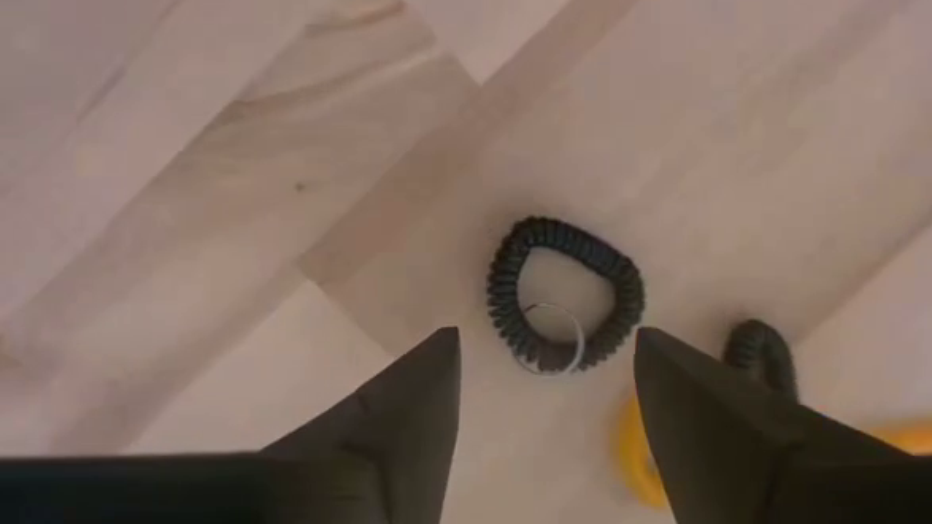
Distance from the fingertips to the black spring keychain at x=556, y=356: 2 inches.
